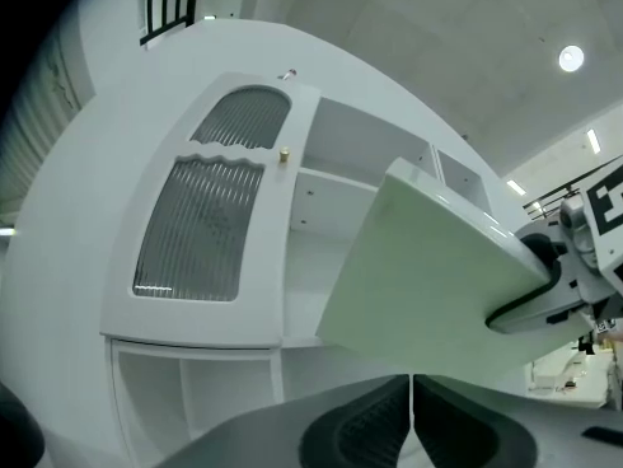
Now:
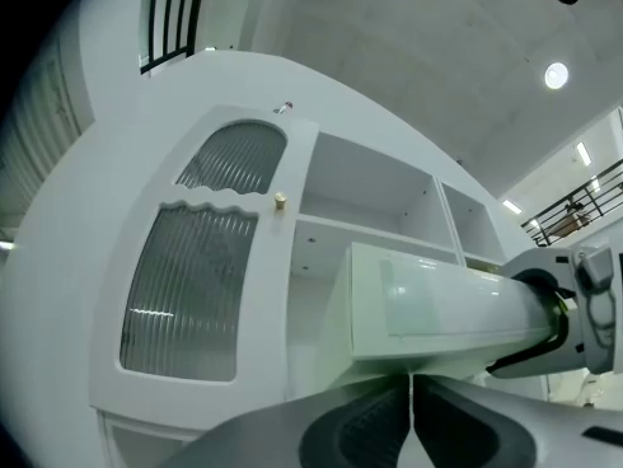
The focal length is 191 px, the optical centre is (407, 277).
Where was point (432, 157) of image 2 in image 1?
[435, 128]
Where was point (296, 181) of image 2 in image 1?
[299, 139]
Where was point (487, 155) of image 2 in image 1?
[494, 133]
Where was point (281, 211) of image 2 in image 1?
[285, 163]
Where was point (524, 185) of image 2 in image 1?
[530, 166]
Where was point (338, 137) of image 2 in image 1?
[340, 103]
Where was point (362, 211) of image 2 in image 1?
[360, 175]
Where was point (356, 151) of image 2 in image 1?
[356, 116]
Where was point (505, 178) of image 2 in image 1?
[511, 157]
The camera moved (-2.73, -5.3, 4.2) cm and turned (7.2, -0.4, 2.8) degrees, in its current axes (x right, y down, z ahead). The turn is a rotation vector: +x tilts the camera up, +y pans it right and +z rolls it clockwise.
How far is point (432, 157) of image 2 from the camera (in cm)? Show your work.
Same point in image 1: (435, 128)
Lens distortion: too large to triangulate
Depth by eye ≈ 131.9 cm
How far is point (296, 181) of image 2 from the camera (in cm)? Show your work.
Same point in image 1: (299, 139)
Lens distortion: too large to triangulate
Depth by eye ≈ 31.4 cm
